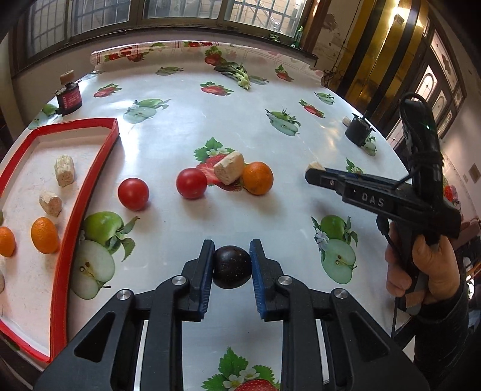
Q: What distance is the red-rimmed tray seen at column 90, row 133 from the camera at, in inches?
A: About 8.4in from the camera.
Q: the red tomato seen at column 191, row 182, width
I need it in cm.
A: About 3.1cm.
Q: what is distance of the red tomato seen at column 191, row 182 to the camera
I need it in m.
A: 0.176m, roughly.
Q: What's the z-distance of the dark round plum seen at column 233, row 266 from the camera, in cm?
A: It's roughly 10.3cm from the lens.
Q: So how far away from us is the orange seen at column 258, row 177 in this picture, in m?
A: Close to 0.193m.
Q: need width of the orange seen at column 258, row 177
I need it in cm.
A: 3.5cm
